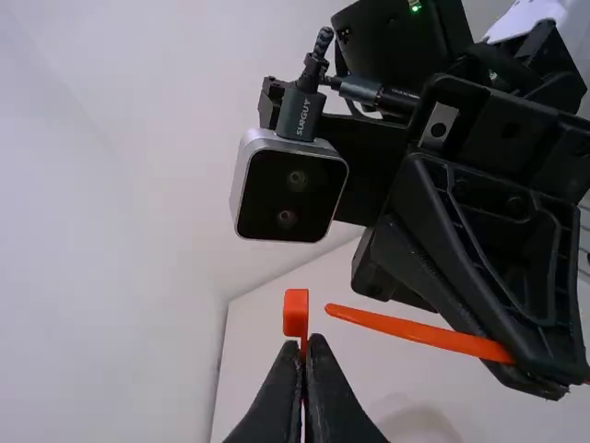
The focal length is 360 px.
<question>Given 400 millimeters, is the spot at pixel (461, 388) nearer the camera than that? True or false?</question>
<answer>False.</answer>
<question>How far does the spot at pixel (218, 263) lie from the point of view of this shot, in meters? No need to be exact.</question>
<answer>Close to 0.99 meters.</answer>
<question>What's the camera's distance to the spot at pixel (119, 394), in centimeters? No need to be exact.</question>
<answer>Approximately 52 centimeters.</answer>
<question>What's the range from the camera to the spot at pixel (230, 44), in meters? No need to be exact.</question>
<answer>It's roughly 0.78 meters from the lens.</answer>
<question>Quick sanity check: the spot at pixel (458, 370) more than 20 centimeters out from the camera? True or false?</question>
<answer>True.</answer>
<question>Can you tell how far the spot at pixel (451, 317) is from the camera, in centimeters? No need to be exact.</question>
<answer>Its depth is about 10 centimeters.</answer>
